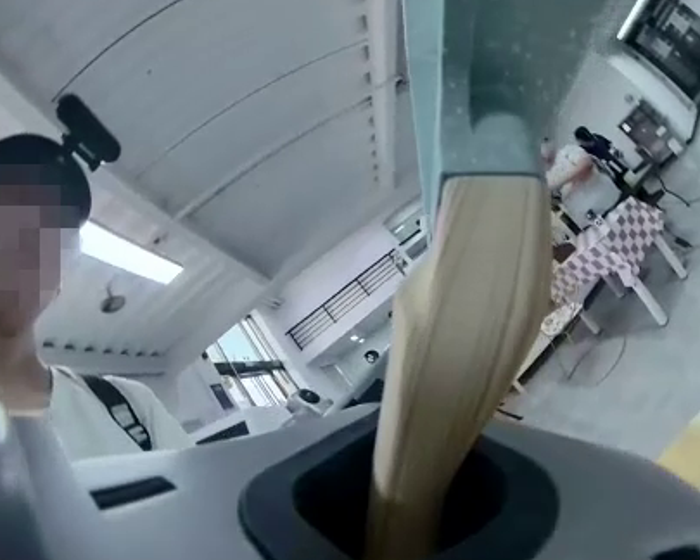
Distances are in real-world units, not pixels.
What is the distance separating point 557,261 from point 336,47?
2.33 metres

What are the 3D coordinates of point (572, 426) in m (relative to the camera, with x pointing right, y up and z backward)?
(1.446, -1.020, -1.215)

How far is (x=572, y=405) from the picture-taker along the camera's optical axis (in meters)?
1.36

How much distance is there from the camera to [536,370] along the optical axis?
2.12 meters

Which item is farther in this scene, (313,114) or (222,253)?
(222,253)

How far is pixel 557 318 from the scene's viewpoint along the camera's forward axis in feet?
5.18

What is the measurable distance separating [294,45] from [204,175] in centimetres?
114.0

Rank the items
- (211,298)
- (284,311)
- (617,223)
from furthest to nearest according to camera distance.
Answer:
(284,311), (211,298), (617,223)

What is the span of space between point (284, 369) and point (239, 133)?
473.0 cm

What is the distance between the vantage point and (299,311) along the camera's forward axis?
5.76m

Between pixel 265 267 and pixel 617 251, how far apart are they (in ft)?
11.65

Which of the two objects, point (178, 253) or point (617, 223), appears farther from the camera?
point (178, 253)

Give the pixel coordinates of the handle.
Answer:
(453, 358)

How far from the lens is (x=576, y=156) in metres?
1.44

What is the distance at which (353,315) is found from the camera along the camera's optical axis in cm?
563.6

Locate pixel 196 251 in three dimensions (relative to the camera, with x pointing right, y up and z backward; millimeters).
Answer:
(-1542, 274, -2502)

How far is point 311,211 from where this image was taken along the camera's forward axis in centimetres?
309.9

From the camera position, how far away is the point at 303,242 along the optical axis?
3.44 meters
